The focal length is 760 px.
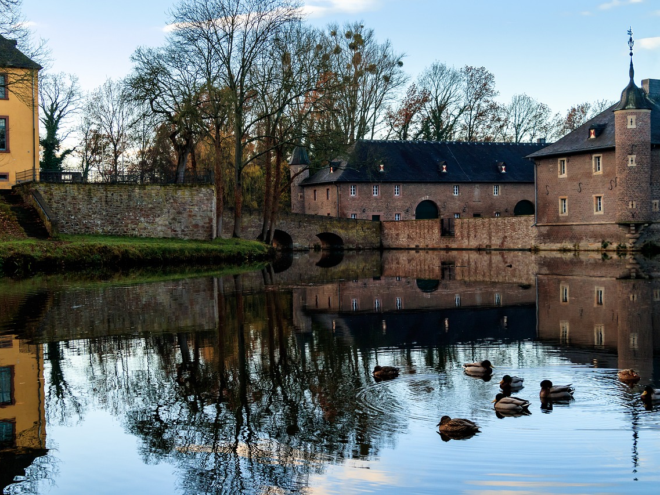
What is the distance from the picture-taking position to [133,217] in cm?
3441

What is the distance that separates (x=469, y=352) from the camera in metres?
9.78

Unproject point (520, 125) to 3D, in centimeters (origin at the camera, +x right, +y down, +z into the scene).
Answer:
(1615, -1040, 6505)

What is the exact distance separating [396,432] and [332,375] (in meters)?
2.20

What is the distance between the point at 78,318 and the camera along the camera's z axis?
13.1m

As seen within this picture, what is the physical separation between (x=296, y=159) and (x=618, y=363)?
4579cm

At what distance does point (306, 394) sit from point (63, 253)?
21.1m

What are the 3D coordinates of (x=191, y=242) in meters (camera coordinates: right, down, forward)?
(-5.96, -0.20, 32.84)

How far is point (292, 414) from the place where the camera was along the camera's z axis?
22.4ft

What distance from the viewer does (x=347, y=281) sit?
21778 millimetres

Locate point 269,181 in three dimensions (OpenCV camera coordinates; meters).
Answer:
(-3.06, -3.35, 38.61)

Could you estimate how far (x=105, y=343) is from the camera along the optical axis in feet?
35.1

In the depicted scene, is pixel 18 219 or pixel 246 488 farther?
pixel 18 219

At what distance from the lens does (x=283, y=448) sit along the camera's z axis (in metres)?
5.90

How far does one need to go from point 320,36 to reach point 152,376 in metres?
38.8

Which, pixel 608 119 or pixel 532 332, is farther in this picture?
pixel 608 119

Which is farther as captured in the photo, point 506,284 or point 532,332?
point 506,284

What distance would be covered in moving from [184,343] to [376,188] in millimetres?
42468

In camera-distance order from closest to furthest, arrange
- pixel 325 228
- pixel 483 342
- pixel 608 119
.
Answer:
pixel 483 342
pixel 608 119
pixel 325 228

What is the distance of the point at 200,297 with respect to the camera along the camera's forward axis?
647 inches

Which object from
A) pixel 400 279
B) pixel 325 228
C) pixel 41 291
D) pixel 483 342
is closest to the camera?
pixel 483 342

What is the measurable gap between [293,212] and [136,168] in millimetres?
10665

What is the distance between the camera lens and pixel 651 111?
3606 centimetres
